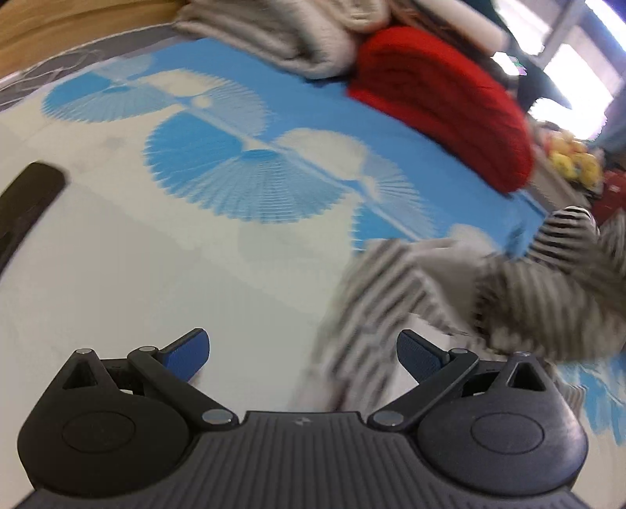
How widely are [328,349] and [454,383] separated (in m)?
0.178

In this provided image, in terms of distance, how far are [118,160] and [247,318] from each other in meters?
0.237

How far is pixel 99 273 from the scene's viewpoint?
7.99 inches

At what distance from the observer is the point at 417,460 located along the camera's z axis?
0.045m

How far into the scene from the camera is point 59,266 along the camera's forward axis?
0.616ft

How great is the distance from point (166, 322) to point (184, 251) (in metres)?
0.069

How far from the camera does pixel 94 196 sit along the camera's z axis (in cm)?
23.8

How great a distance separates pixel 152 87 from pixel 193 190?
10.96 inches

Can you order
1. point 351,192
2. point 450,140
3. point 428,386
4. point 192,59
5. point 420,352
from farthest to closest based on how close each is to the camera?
point 450,140 → point 192,59 → point 351,192 → point 420,352 → point 428,386

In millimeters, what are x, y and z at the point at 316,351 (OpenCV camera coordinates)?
(8, 74, 241)

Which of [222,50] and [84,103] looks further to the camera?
[222,50]

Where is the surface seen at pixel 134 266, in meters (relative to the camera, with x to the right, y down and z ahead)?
(-0.145, 0.003, 0.219)

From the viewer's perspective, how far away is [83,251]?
0.672ft

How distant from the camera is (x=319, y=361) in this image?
236mm

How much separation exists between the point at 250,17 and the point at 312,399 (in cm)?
81.3

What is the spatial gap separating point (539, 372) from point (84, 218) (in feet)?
1.103

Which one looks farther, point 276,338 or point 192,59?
point 192,59

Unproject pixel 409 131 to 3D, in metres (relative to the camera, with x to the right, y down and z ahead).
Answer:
(0.252, -0.321, 0.640)

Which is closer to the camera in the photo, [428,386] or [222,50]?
[428,386]

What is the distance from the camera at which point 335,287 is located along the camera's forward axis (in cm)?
28.7

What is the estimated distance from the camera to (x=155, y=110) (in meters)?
0.348

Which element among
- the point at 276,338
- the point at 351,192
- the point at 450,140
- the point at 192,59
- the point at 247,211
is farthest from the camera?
the point at 450,140

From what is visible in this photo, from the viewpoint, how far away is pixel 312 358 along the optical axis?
0.236m
